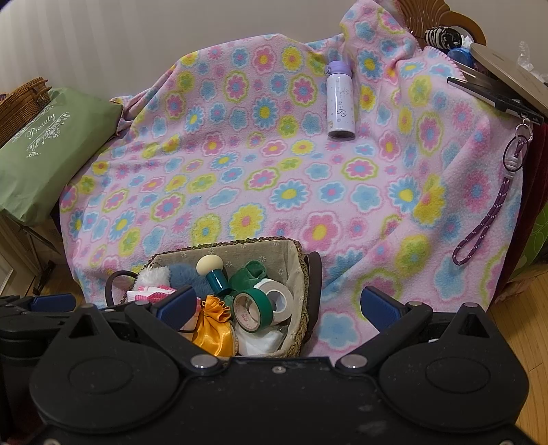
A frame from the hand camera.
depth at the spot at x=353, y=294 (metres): 0.314
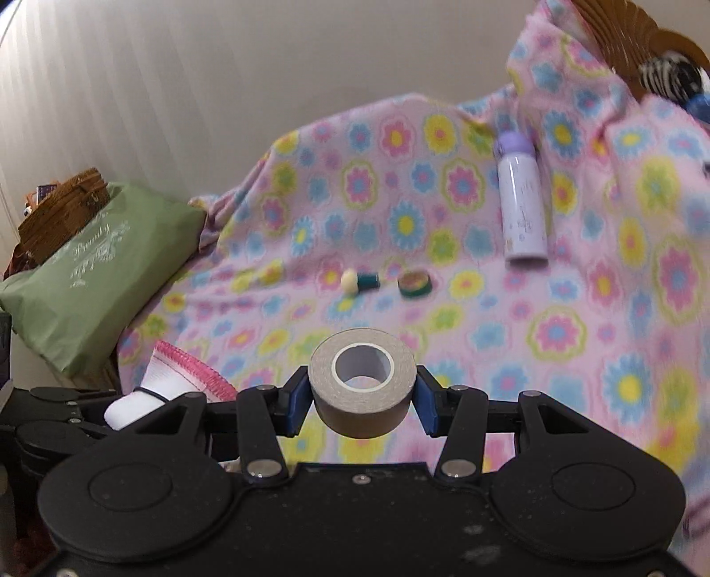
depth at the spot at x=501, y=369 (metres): 0.297
